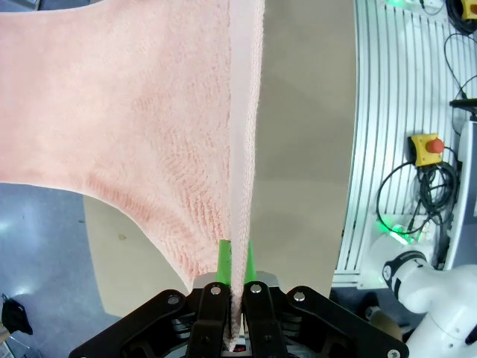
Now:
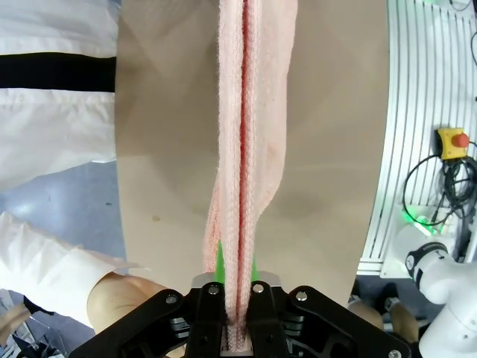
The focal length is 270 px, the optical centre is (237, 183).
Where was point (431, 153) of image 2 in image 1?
[405, 160]
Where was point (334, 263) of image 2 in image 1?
[307, 278]
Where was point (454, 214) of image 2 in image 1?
[431, 221]
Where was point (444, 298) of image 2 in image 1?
[425, 307]
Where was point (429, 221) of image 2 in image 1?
[405, 230]
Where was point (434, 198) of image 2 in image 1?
[409, 206]
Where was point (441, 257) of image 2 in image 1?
[420, 266]
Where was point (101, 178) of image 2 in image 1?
[73, 196]
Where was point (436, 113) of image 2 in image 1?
[409, 120]
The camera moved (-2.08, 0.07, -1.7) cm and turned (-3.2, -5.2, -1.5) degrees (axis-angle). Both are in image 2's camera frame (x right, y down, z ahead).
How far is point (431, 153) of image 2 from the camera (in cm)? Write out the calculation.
Match in image 1: (405, 160)
Lens distortion: too large to triangulate
Estimated depth ~ 61.0 cm
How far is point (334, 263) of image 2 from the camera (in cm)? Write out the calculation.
Match in image 1: (307, 278)
Lens distortion: too large to triangulate
Estimated depth ~ 59.0 cm
